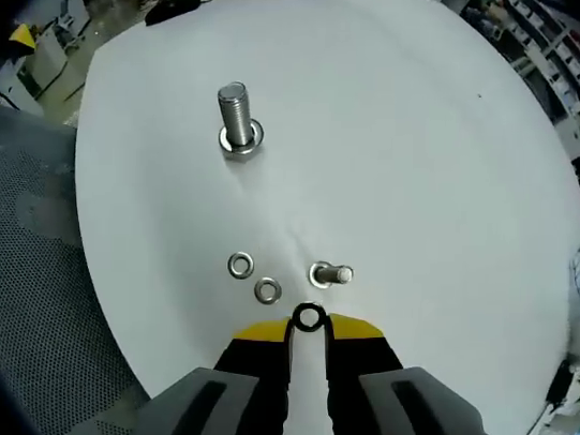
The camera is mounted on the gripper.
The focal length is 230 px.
A string stretched from pixel (449, 238) to pixel (439, 326) would measure 85 millimetres.
The distance of pixel (221, 131) from pixel (335, 190) is about 105 millimetres.
The depth of pixel (449, 238) is 179 millimetres.
In camera coordinates, pixel (474, 350) has a depth of 151 millimetres.
A straight line from pixel (474, 350) to pixel (269, 25) would be 494 millimetres long.
